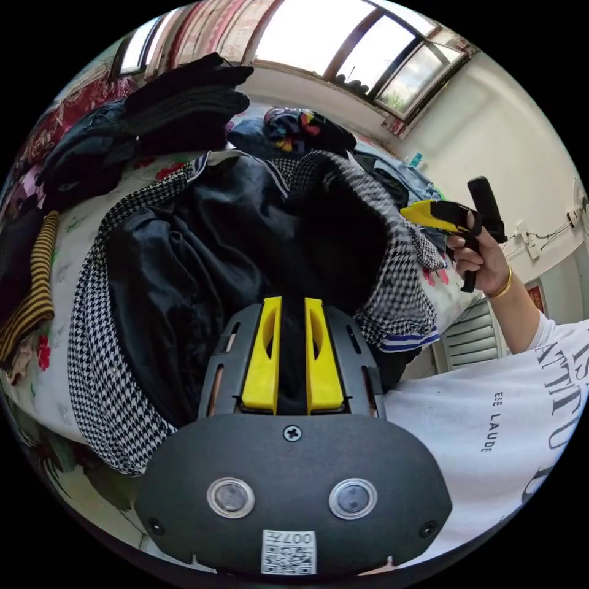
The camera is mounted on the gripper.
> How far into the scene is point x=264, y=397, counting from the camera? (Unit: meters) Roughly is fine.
Somewhere near 0.06m.
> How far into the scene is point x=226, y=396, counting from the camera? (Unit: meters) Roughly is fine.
Somewhere near 0.06m.
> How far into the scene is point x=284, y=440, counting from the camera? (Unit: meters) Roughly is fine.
Somewhere near 0.04m.
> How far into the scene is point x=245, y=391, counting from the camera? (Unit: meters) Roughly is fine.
Somewhere near 0.06m.
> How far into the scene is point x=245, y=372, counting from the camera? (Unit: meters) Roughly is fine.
Somewhere near 0.07m.
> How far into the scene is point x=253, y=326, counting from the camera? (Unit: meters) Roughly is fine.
Somewhere near 0.09m.
